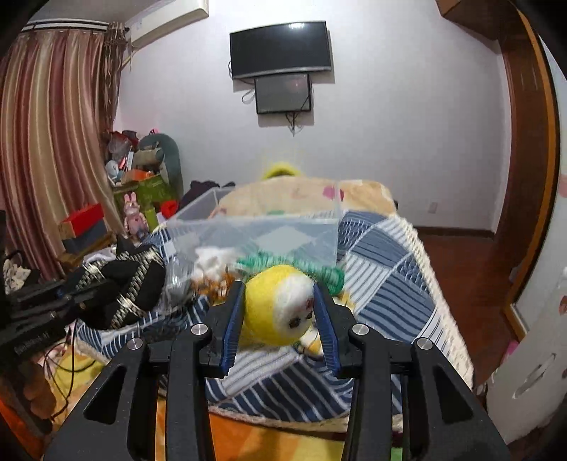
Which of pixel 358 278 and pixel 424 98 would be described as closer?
pixel 358 278

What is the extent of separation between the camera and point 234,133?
1.542 m

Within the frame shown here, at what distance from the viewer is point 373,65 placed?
3.590 ft

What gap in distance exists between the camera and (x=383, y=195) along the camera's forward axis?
807mm

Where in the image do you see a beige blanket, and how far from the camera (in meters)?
[305,195], 0.799 meters

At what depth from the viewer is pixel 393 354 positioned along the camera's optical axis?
62 mm

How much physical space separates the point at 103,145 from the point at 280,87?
1.662 m

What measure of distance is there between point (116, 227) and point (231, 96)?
56.30 inches

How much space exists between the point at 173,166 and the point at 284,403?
1.840 meters

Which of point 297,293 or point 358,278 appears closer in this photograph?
point 297,293

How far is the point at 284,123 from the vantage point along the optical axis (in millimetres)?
1446

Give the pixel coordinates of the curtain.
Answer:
[53,142]

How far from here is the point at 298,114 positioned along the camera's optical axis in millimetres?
1395

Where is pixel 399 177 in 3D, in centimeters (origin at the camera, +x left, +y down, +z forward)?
(-93.1, -44.1, 145.1)

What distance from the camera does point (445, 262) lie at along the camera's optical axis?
125.0 cm

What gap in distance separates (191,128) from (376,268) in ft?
5.960

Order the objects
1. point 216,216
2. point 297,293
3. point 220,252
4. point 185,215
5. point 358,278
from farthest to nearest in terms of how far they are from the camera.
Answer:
point 216,216, point 185,215, point 358,278, point 220,252, point 297,293

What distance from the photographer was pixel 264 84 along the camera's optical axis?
1.263 metres

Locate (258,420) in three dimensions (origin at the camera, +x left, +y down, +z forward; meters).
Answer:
(0.016, 0.154, 0.133)
